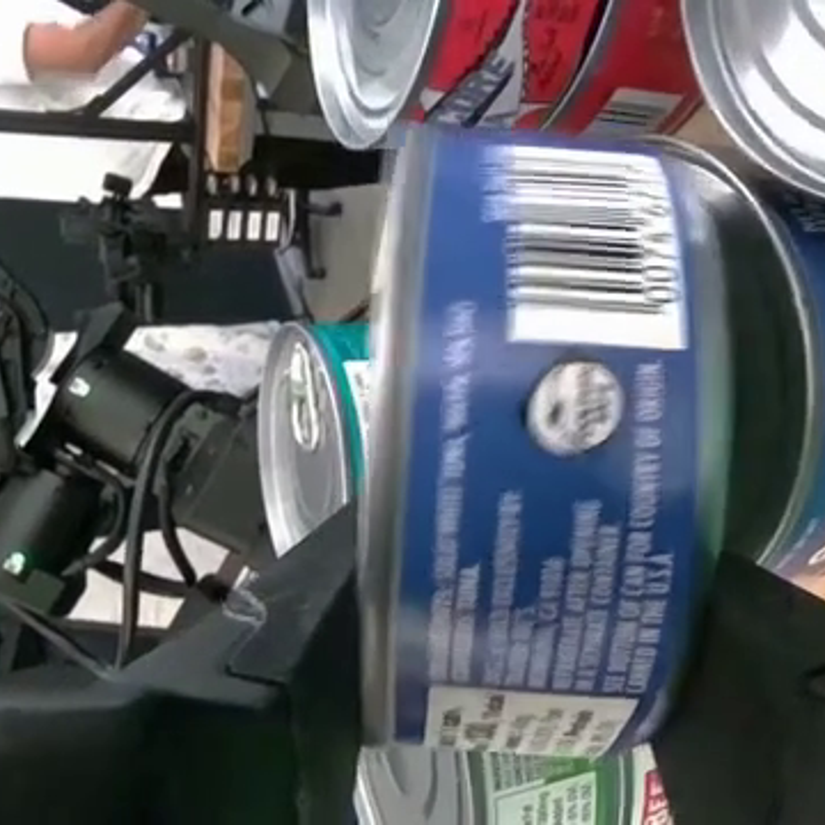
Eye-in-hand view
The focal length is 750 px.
| est. length of the blue-labelled can | 67 mm |
| width (the blue-labelled can) | 33 mm |
| measured depth of the blue-labelled can | 68 mm |
